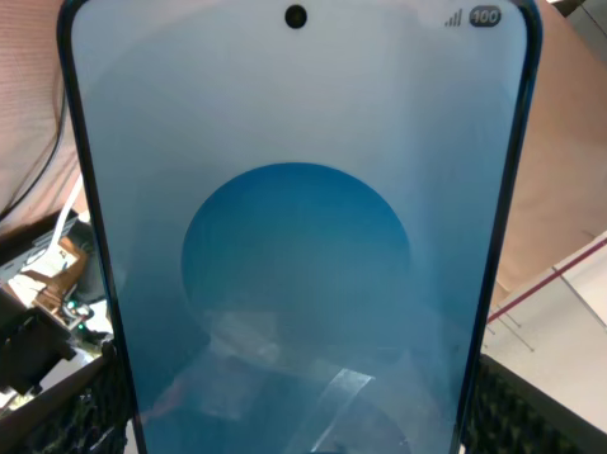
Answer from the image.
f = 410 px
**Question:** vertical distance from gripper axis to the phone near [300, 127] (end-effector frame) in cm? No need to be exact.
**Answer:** 6 cm up.

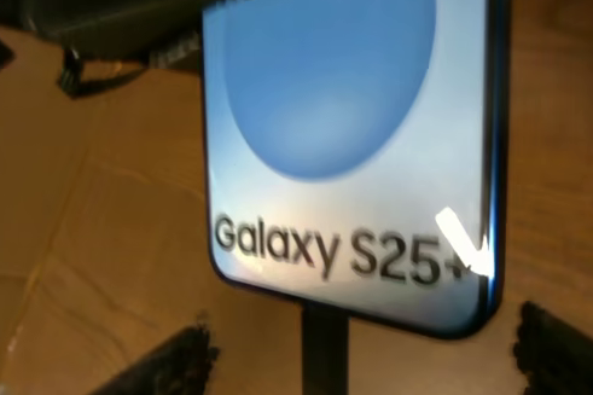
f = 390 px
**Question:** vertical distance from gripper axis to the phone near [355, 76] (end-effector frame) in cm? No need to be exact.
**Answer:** 6 cm up.

